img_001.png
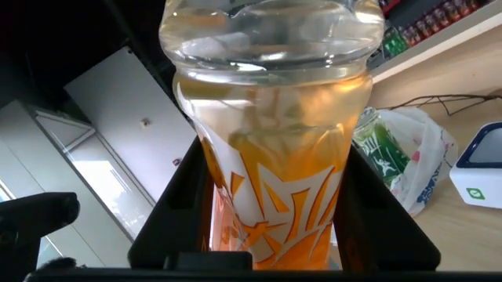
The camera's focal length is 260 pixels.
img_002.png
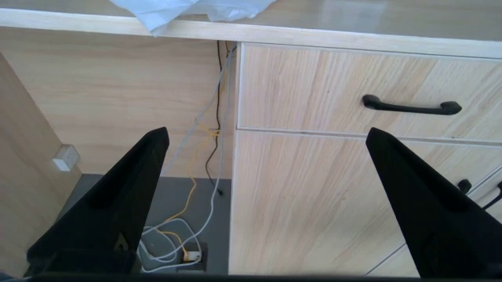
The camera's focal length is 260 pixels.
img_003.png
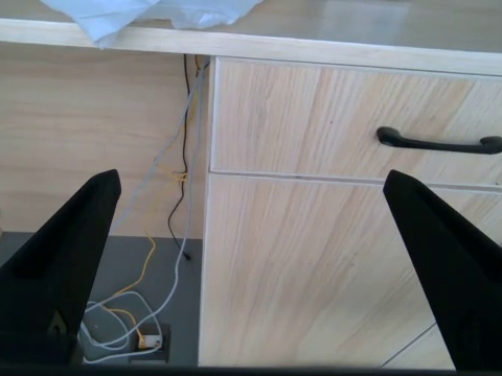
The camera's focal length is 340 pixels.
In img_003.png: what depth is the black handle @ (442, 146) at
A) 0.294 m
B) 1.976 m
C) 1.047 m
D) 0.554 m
A) 0.294 m
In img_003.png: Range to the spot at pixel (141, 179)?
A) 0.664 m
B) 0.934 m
B) 0.934 m
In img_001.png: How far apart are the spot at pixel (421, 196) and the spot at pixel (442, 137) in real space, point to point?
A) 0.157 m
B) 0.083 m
B) 0.083 m
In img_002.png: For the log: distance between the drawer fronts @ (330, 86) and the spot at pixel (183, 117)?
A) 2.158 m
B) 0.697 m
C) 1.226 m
B) 0.697 m
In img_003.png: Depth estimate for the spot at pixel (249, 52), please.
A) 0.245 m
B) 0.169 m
A) 0.245 m
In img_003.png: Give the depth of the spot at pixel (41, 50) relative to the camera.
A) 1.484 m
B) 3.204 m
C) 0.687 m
C) 0.687 m
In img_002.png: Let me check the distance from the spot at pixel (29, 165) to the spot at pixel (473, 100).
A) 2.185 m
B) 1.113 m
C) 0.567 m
B) 1.113 m
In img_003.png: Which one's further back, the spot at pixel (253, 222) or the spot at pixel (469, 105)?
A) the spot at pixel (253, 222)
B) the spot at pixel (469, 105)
A) the spot at pixel (253, 222)
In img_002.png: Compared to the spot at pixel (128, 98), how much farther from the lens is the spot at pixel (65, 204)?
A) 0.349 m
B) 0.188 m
B) 0.188 m
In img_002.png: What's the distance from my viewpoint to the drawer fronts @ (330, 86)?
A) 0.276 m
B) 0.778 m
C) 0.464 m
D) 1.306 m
A) 0.276 m
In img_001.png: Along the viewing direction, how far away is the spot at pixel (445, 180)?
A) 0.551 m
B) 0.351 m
B) 0.351 m
